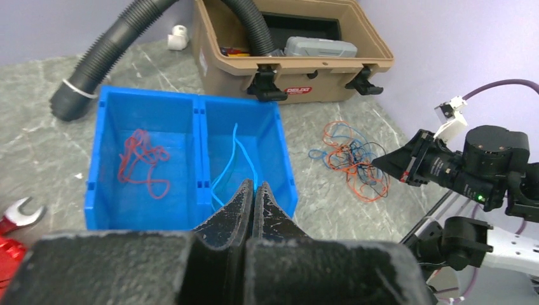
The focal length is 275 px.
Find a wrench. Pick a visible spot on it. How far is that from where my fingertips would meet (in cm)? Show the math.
Where the fingertips would meet: at (257, 186), depth ≈ 14.9 cm
Wrench: at (15, 212), depth ≈ 40.2 cm
Ahead = object depth − fingertip depth = 40.2 − 14.9 = 25.3 cm
Right of the fingertips ≈ -36.9 cm
Down from the fingertips ≈ 7.0 cm
Straight-line distance = √(ahead² + right² + down²) = √(25.3² + (-36.9)² + 7.0²) = 45.3 cm
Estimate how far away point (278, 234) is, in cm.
7.8
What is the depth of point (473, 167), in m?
0.393
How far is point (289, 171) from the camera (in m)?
0.474
